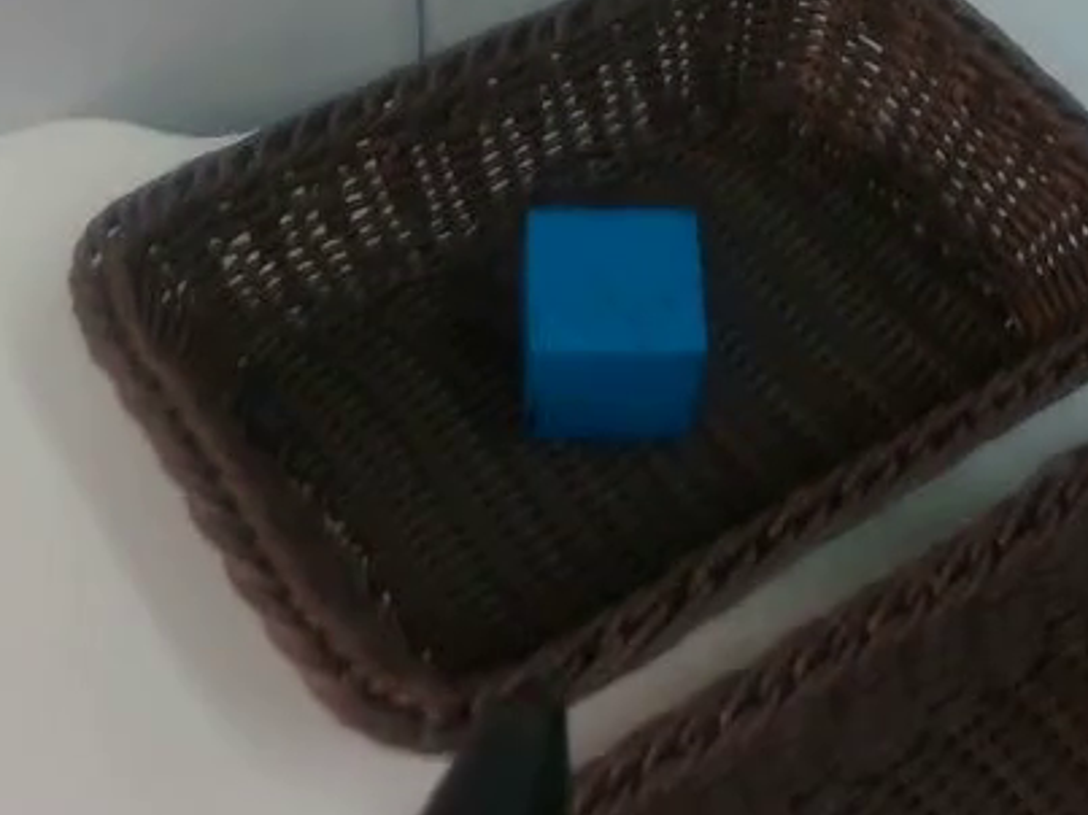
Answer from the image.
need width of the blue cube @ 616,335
50 mm

